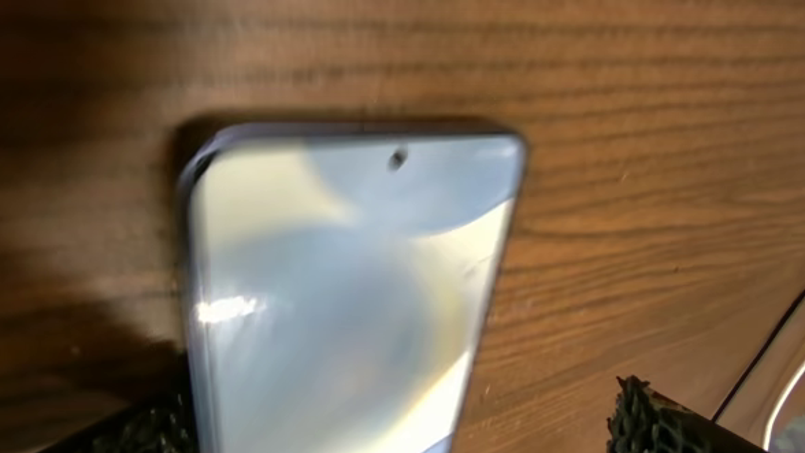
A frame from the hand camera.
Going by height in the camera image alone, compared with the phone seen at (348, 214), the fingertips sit lower.
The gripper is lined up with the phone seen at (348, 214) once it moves 0.011 metres left and 0.039 metres up.
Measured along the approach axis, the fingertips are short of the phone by 0.012 metres.
